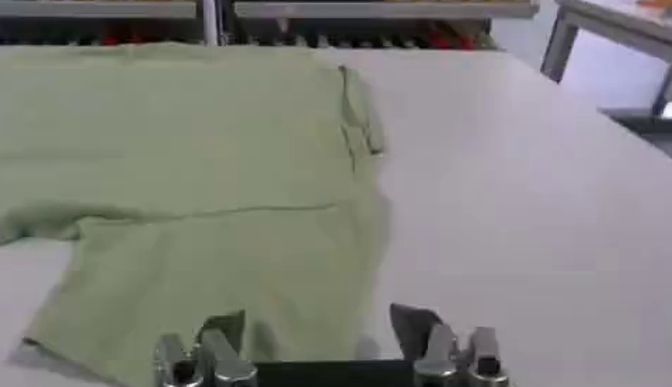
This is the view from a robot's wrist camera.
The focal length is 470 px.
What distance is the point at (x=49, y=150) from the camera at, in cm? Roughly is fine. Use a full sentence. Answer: The point at (x=49, y=150) appears at a camera distance of 38 cm.
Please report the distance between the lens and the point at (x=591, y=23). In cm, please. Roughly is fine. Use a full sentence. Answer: The point at (x=591, y=23) sits 119 cm from the camera.
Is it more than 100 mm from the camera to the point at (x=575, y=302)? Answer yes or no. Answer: Yes
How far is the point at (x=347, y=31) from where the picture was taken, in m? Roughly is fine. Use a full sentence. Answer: Looking through the camera, the point at (x=347, y=31) is about 1.60 m away.
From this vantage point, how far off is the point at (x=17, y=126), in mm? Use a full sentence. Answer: The distance from the camera to the point at (x=17, y=126) is 420 mm.
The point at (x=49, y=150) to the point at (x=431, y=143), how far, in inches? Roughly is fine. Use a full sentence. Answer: The distance of the point at (x=49, y=150) from the point at (x=431, y=143) is about 13 in.
